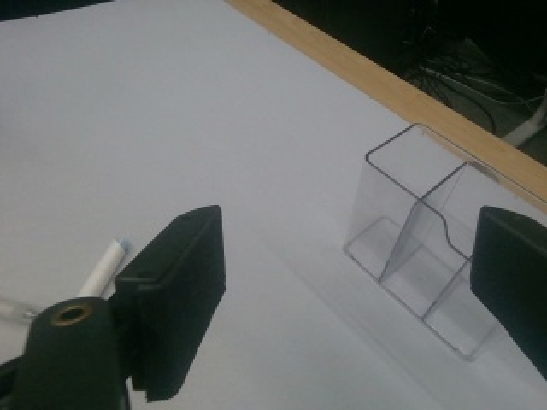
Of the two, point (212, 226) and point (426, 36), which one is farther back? point (426, 36)
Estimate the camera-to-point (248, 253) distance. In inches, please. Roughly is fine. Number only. 12
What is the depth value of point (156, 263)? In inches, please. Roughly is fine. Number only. 3
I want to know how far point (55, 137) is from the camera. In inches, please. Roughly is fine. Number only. 15
